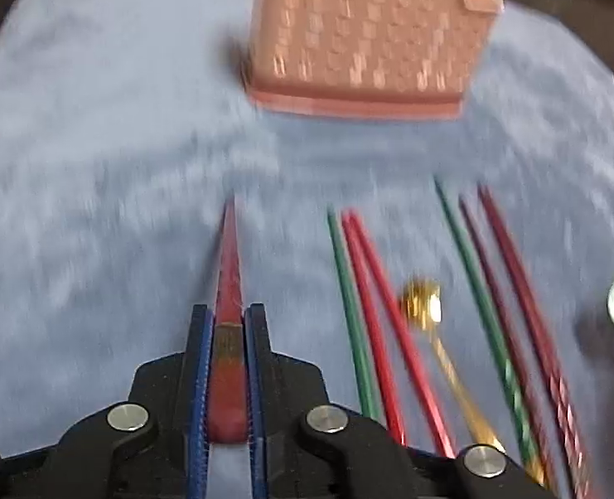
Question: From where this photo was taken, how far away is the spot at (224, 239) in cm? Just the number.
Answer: 28.1

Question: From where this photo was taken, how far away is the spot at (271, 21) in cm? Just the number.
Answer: 31.8

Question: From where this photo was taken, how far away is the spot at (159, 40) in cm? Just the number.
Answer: 39.7

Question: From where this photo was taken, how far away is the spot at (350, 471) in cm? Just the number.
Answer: 6.9

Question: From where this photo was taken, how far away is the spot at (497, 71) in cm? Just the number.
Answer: 47.1

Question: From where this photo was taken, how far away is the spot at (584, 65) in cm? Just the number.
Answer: 55.0

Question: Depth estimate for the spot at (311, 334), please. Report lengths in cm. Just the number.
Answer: 26.8

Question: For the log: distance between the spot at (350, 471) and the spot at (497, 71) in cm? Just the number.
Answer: 49.0

